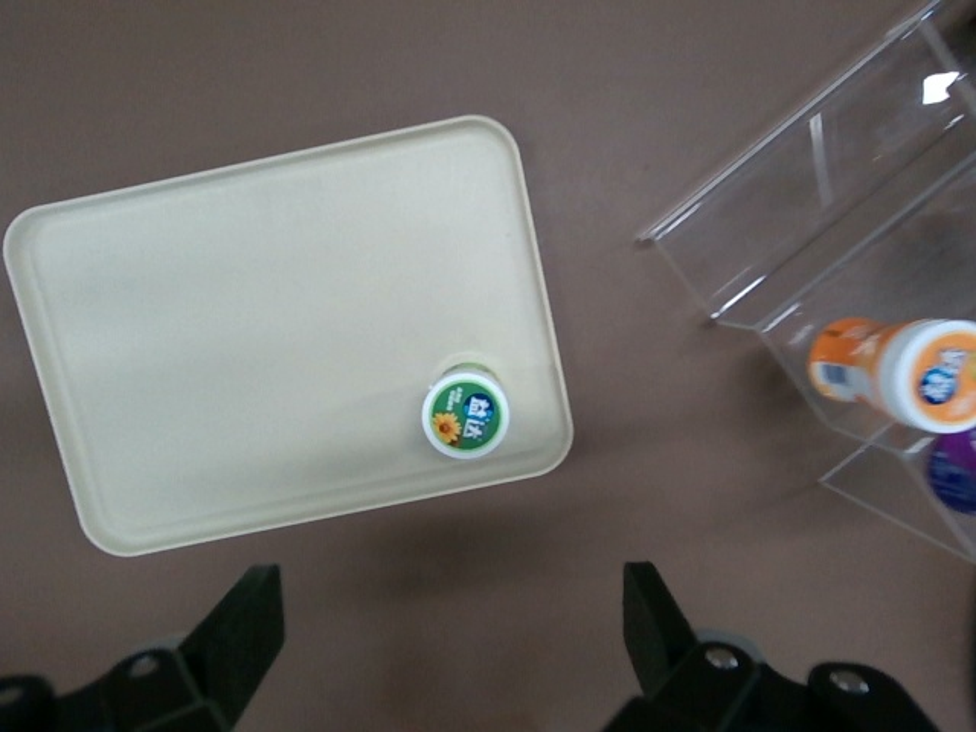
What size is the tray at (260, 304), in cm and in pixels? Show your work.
Real size ~ 38.6 cm
Opposite edges: (42, 392), (544, 287)
Size in the image = sqrt((544 - 42)**2 + (392 - 287)**2) = 513 px
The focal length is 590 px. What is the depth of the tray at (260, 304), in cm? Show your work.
Depth = focal length * real size / size in the image = 590 * 38.6 / 513 = 44.4 cm
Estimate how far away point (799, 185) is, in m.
0.430
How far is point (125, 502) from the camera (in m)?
0.451
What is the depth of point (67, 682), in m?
0.464
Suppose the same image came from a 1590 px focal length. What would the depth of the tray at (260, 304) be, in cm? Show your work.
Depth = focal length * real size / size in the image = 1590 * 38.6 / 513 = 119.6 cm
